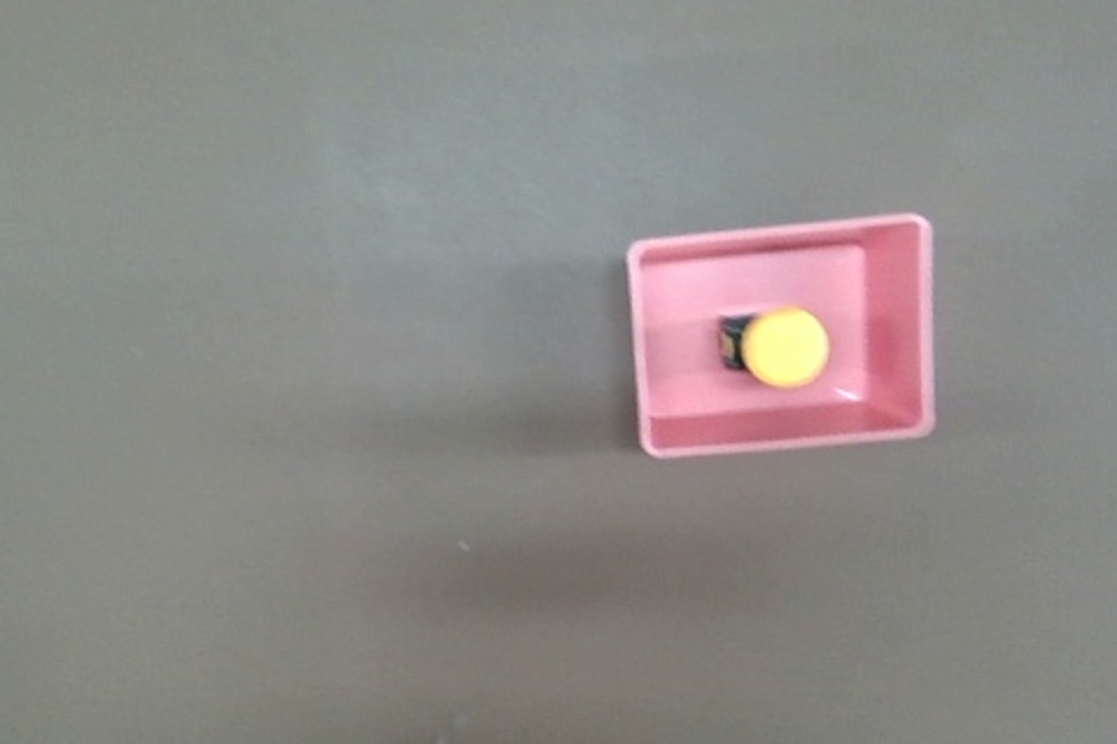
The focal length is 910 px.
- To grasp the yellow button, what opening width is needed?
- 0.041 m.
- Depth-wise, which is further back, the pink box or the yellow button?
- The pink box.
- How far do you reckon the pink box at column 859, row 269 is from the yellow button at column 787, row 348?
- 0.107 m.
